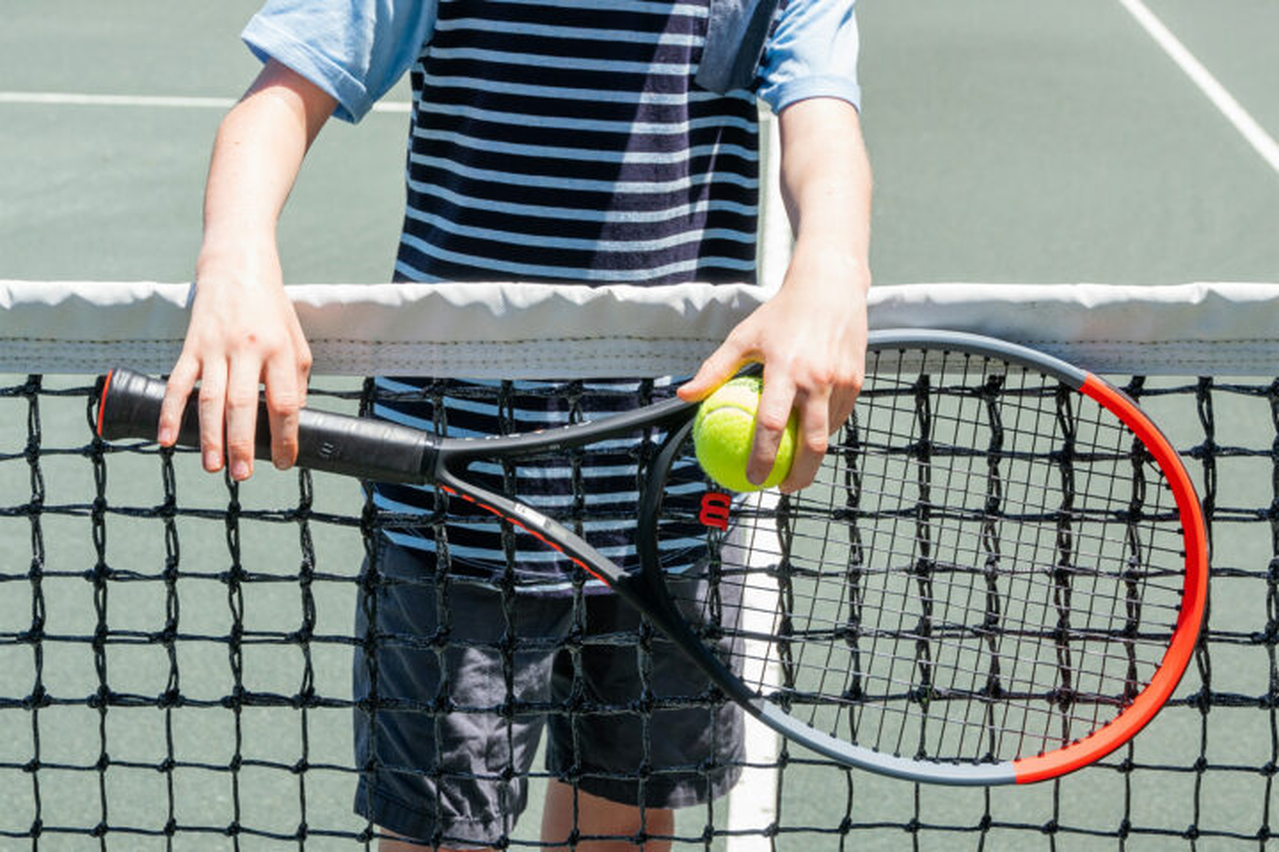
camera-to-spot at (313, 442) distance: 1.3 m
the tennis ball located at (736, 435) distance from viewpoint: 1.3 m
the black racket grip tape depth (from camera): 1.3 m
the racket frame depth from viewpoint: 1.4 m
